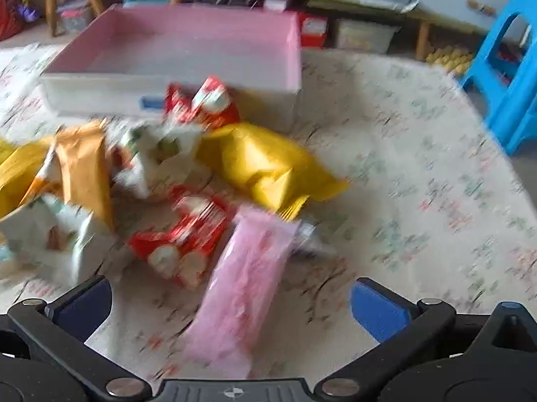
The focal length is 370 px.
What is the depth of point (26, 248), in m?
0.18
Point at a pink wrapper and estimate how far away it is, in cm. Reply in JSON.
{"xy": [221, 336], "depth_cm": 18.5}
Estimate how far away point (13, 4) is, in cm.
109.7
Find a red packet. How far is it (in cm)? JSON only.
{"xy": [180, 253], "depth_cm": 21.8}
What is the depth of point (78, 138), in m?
0.24
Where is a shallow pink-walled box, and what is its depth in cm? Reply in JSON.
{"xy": [119, 66], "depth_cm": 40.5}
